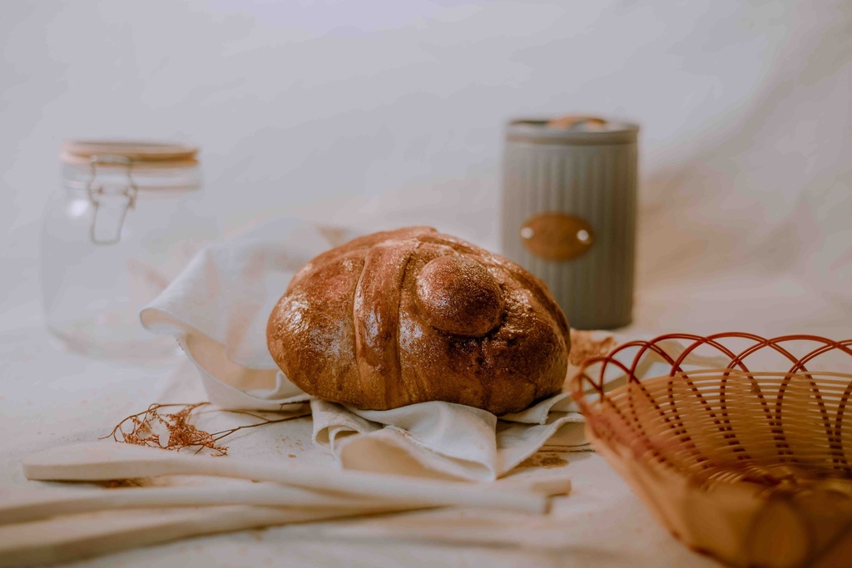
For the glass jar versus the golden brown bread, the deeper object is the glass jar.
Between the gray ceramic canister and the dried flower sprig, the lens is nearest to the dried flower sprig.
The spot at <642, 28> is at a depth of 1241 mm.
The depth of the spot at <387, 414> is 818 mm.
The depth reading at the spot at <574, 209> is 1052 mm.
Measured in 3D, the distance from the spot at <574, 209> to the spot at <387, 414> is 309 mm.
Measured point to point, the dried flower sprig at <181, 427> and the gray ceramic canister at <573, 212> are 380 mm apart.
